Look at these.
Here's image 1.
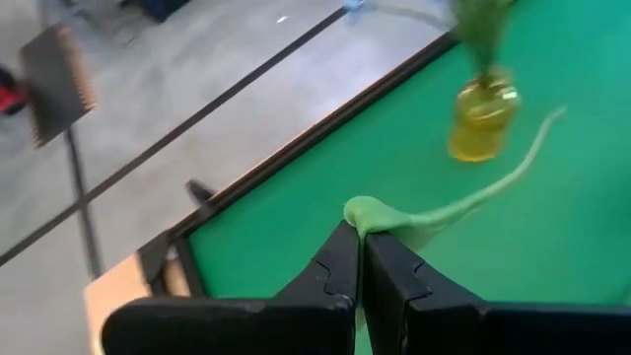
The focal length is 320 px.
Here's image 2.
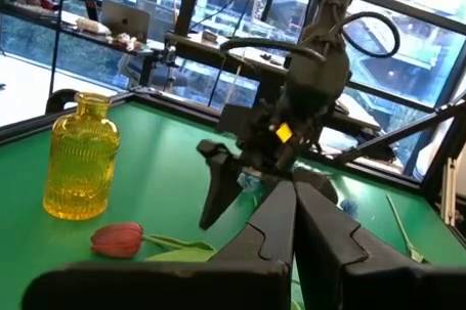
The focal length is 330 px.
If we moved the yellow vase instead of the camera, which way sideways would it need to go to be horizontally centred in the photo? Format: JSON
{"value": "right"}
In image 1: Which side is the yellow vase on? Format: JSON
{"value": "right"}
